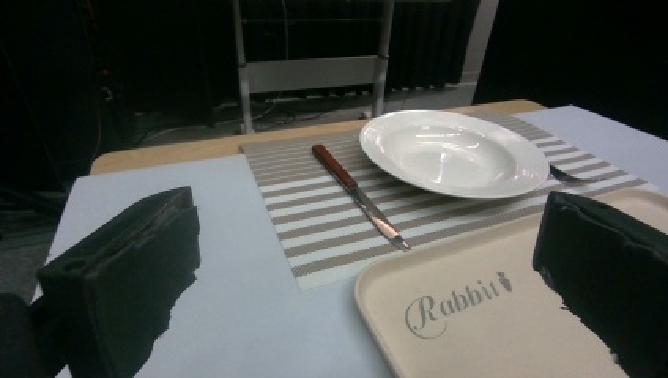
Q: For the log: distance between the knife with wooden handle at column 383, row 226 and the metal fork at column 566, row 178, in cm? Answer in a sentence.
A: I'd say 26.0 centimeters.
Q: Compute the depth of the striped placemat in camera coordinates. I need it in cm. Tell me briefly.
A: Around 31.3 centimeters.
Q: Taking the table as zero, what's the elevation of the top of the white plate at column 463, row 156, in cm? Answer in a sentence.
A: Its top is 3.5 centimeters up.
